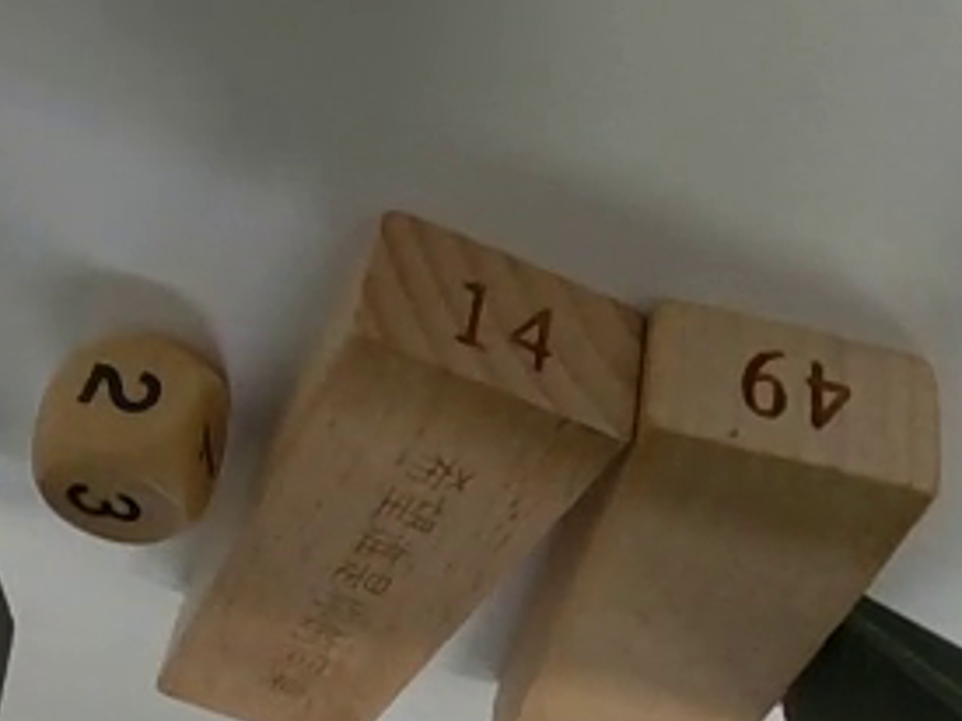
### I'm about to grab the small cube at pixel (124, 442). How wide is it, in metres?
0.018 m

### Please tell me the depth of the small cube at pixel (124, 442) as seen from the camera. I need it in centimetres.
12.8 cm

